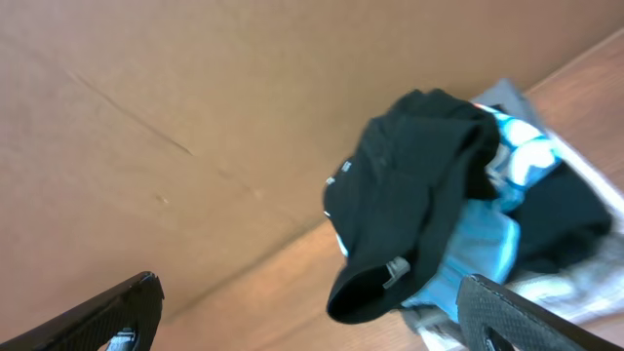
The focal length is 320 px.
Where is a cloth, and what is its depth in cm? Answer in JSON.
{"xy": [400, 188], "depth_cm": 27.4}
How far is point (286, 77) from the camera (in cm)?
42.2
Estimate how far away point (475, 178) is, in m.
0.295
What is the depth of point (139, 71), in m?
0.371
